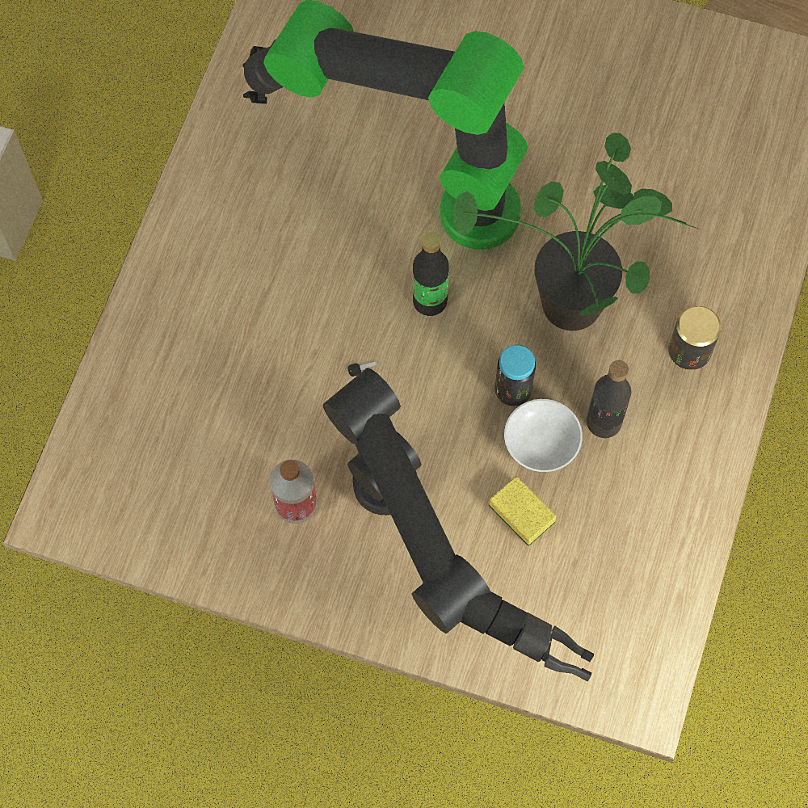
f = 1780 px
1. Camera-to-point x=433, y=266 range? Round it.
2.9 m
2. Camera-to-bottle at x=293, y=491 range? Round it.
2.8 m
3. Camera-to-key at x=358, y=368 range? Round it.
3.0 m
